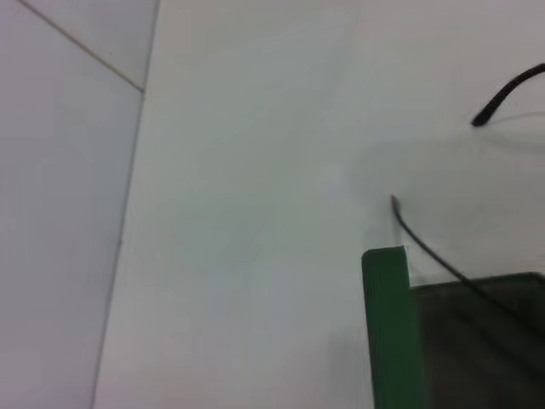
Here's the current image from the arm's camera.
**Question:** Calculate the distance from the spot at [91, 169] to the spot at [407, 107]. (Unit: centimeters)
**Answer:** 29.3

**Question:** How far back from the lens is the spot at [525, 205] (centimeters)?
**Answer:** 31.4

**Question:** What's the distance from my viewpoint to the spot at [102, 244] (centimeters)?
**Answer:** 50.1

